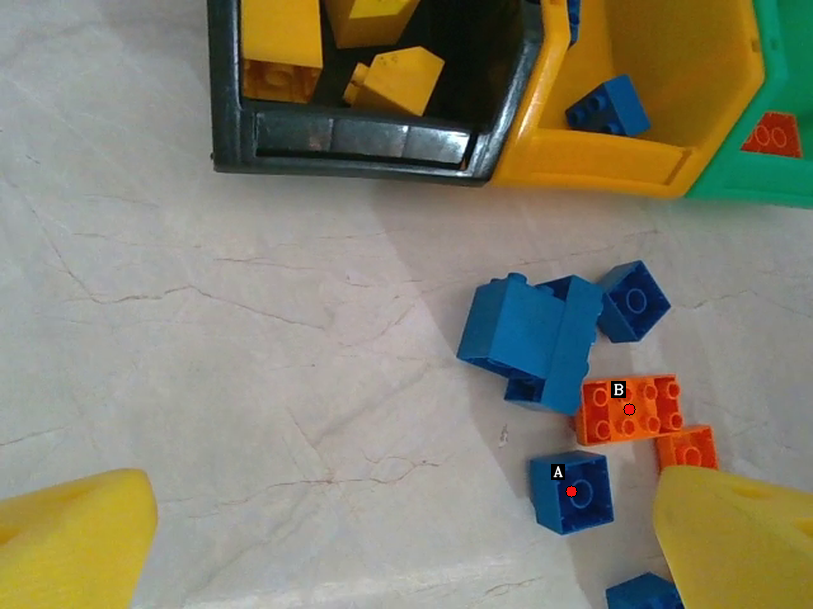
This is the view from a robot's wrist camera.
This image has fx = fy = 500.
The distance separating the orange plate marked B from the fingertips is 201 mm.
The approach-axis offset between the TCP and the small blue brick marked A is 103 mm.
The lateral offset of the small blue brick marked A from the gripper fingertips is 81 mm to the right.
